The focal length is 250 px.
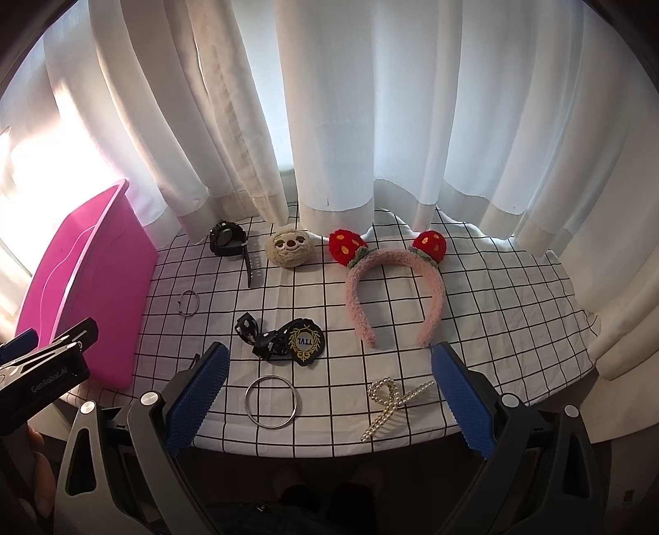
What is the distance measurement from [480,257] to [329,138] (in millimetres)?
323

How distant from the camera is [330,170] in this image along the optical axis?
12.64 inches

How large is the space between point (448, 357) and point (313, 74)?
29.8 cm

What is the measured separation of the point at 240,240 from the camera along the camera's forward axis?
443 mm

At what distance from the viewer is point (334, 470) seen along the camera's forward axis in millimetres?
781

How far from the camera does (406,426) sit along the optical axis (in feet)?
0.863

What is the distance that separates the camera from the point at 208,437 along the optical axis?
0.858ft

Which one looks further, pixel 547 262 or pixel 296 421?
pixel 547 262

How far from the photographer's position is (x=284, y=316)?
36.2cm

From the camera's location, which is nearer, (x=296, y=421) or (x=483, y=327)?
(x=296, y=421)

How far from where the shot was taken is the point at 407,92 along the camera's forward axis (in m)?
0.255

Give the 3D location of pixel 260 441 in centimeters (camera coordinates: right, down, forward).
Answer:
(-8.7, 20.1, 26.2)

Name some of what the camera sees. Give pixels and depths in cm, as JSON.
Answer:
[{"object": "black grid", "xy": [494, 313], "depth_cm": 33.6}]

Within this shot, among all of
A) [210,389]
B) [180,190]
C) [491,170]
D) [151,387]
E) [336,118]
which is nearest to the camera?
[210,389]

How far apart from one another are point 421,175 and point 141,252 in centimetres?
51.1

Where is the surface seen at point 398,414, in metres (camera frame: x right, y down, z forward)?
(0.084, 0.166, 0.274)

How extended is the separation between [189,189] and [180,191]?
1.7 centimetres

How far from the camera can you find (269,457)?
25.2cm
